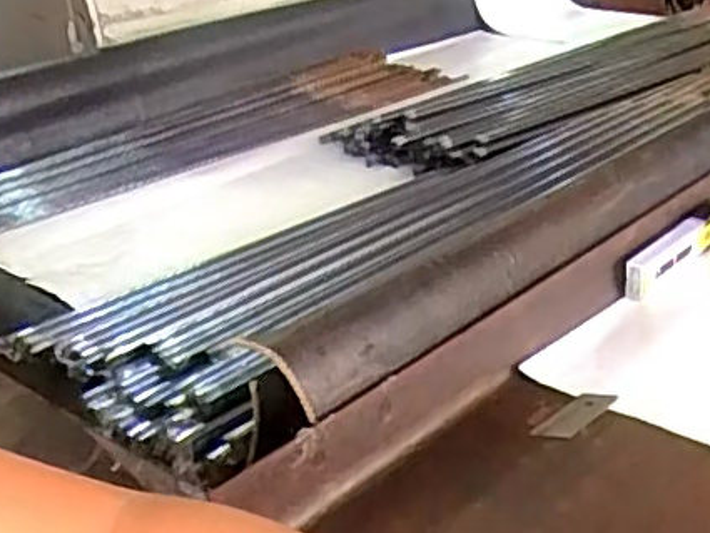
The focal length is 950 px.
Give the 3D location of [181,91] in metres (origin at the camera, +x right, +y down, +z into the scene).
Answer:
(-0.194, -0.197, 1.088)

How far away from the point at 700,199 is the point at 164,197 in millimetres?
517

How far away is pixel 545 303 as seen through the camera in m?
0.525

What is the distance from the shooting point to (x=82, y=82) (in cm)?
106.5

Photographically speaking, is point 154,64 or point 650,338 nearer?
point 650,338

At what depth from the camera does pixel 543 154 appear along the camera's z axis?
831 millimetres

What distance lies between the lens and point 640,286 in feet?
1.865

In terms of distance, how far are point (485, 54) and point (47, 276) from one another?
75.4 cm

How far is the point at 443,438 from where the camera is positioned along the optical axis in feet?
1.539

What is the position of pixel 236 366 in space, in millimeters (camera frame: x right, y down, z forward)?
(-64, 55, 529)

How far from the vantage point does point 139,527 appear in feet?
1.063

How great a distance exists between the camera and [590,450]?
1.473 feet

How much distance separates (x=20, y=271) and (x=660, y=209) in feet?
1.625

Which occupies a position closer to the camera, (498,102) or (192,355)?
(192,355)

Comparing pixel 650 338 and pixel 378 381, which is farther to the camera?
pixel 650 338

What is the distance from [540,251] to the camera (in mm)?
531

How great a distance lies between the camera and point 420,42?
128.7 cm

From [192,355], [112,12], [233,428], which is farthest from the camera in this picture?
[112,12]

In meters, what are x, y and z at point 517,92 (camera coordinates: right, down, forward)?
(0.166, -0.179, 0.965)

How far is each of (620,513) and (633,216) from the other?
236 mm

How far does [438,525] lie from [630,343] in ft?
0.584

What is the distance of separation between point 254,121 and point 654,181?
23.06 inches

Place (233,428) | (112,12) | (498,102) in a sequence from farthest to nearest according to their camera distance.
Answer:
(112,12) > (498,102) > (233,428)
